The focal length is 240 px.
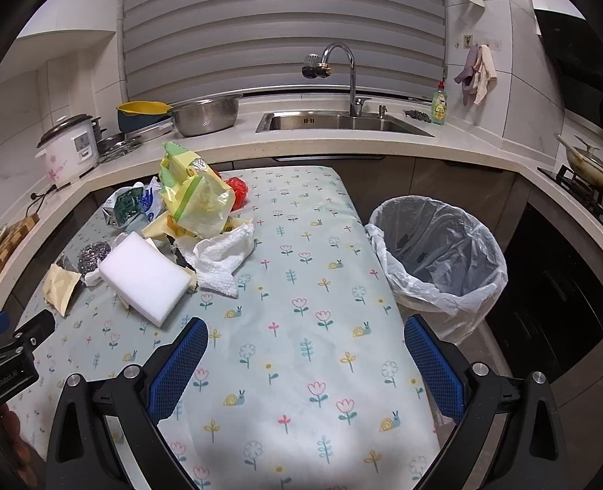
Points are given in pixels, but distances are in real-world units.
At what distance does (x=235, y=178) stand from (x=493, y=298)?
1.561 ft

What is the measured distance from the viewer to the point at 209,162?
565mm

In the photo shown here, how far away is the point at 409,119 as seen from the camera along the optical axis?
92.5 cm

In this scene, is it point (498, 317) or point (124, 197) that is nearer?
point (124, 197)

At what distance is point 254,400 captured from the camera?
17.5cm

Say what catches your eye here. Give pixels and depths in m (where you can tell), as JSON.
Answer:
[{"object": "soap bottle", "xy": [439, 104], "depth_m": 0.860}, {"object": "lined bin", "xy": [439, 259], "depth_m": 0.477}, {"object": "sink", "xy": [341, 124], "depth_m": 0.970}, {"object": "pan", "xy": [590, 171]}, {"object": "foam block", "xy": [145, 278], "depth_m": 0.227}]

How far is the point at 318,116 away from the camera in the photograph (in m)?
0.958

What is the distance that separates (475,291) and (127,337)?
0.455 m

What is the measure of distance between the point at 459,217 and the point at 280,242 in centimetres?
34.8

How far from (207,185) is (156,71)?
112.1 cm

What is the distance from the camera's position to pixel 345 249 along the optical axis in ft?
1.066

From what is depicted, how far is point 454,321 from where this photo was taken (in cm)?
27.0

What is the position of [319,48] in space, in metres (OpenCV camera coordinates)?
(0.077, -0.905, 0.848)

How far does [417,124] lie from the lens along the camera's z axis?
2.761 ft

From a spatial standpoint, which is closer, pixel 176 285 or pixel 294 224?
pixel 176 285

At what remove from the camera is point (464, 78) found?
0.708 metres

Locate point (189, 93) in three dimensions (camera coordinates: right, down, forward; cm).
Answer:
(-53.9, -73.2, 91.3)

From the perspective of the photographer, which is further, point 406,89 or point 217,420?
point 406,89
